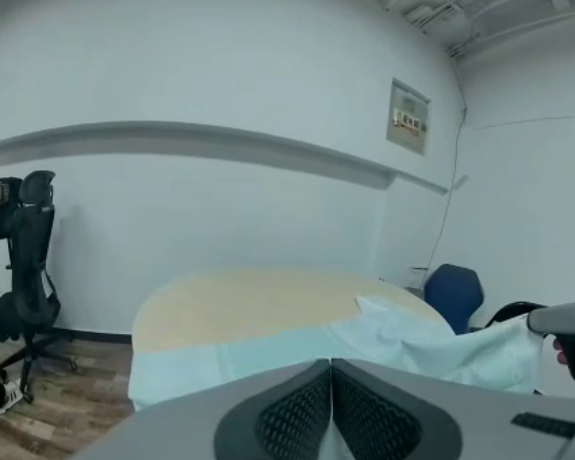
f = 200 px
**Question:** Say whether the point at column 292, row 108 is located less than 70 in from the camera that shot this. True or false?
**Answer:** True.

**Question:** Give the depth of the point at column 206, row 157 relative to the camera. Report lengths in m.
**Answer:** I'd say 1.233 m.

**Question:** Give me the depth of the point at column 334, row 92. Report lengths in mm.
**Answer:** 1199 mm from the camera.

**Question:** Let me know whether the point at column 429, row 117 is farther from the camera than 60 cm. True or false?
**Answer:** True.

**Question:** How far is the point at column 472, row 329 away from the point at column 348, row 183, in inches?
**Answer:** Roughly 58.6 in.

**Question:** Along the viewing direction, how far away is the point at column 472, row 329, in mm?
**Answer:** 1028 mm.

